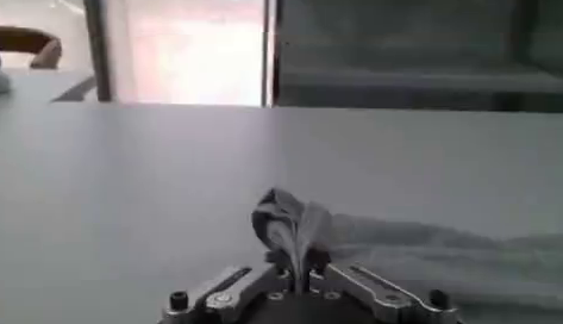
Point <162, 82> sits 167.7 cm from the camera.
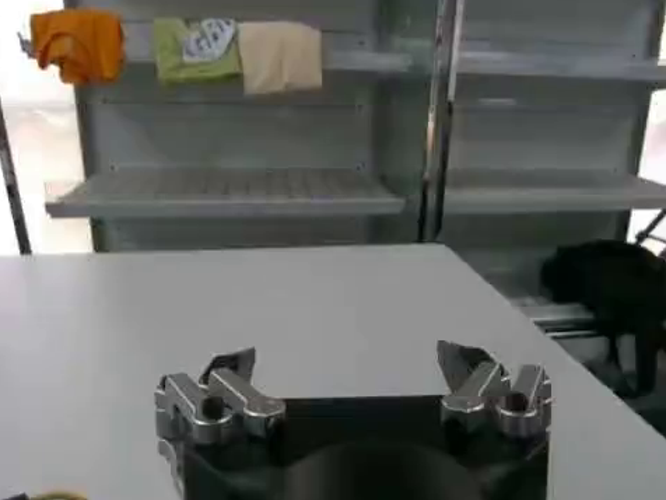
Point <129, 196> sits 119.2 cm from the camera.
